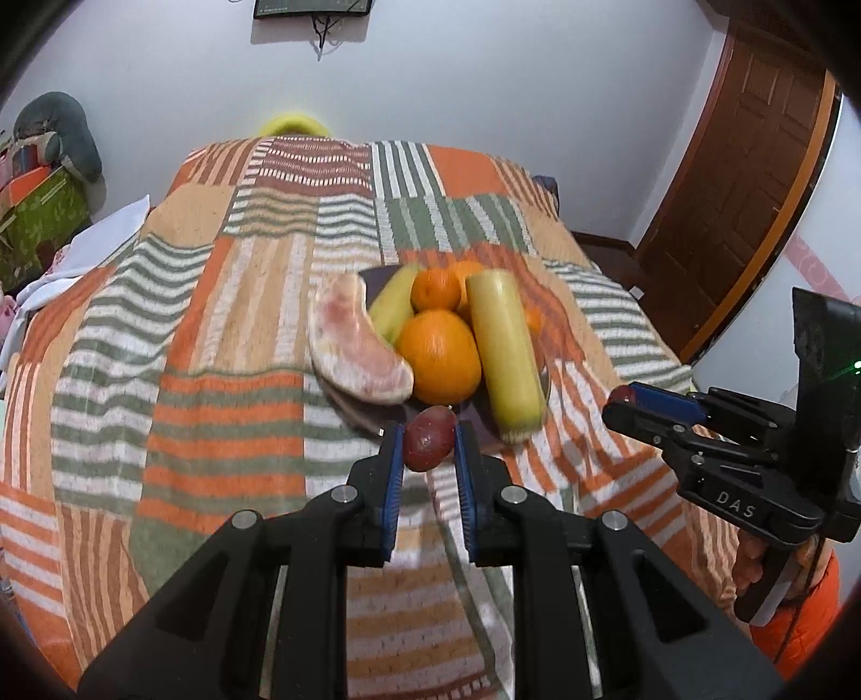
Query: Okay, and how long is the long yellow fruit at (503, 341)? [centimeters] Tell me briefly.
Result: 11.1 cm.
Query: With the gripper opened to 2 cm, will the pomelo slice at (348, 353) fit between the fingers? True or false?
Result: False
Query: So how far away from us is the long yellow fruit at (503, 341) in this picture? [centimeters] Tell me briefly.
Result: I'd estimate 20.5 cm.
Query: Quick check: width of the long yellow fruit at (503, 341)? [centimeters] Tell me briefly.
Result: Close to 3.4 cm.
